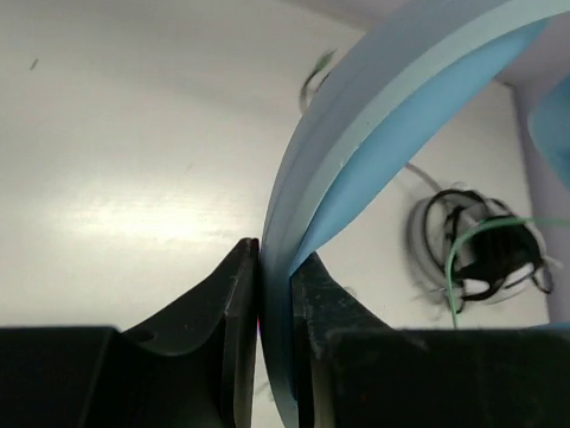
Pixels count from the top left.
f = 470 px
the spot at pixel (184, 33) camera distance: 492 mm.
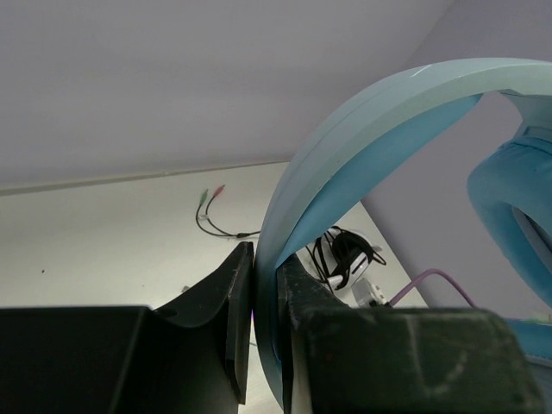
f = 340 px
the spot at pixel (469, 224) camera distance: 783 mm.
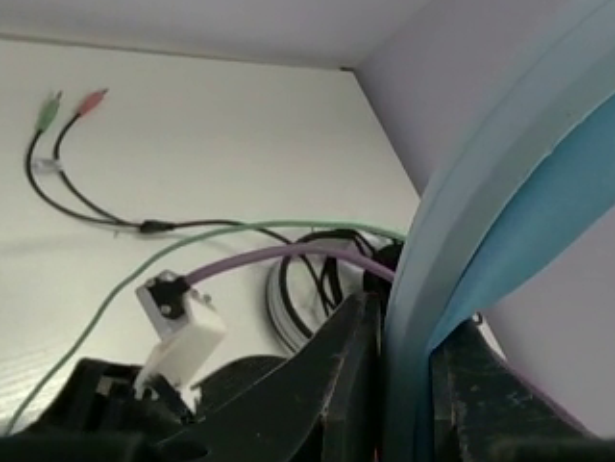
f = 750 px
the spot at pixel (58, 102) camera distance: 682 mm.
